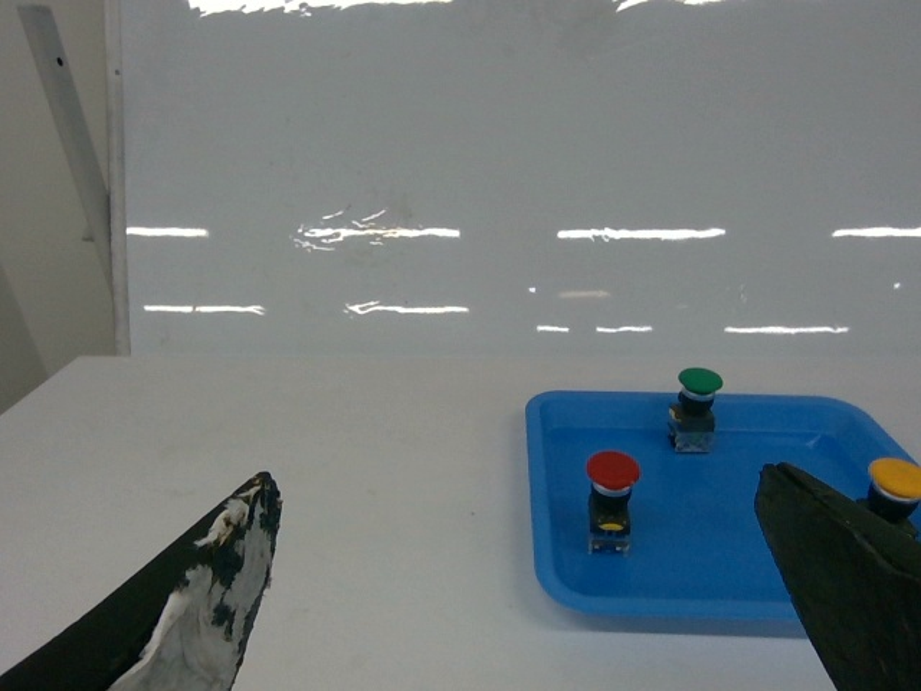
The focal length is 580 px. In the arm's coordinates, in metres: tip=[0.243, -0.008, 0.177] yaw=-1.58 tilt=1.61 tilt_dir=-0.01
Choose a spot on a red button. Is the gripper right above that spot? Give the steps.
Red button: at (612, 472)
Spot straight below the gripper: below the image
Error right in the image ≈ 0.092 m
Error up in the image ≈ 0.246 m
Image right, in the arm's axes = (cos(yaw), sin(yaw)) = (cos(-1.58), sin(-1.58)) = (-0.009, -1.000)
Image up, in the arm's axes = (-sin(yaw), cos(yaw)) = (1.000, -0.009)
Move = error right * image right + error up * image up = 0.092 * (-0.009, -1.000) + 0.246 * (1.000, -0.009) = (0.245, -0.094) m
Goal = tip + move = (0.243, -0.008) + (0.245, -0.094) = (0.488, -0.102) m
Length of the move = sqrt(0.245^2 + (-0.094)^2) = 0.262 m
Lined up (within 0.02 m)? 0.262 >= 0.02, so no
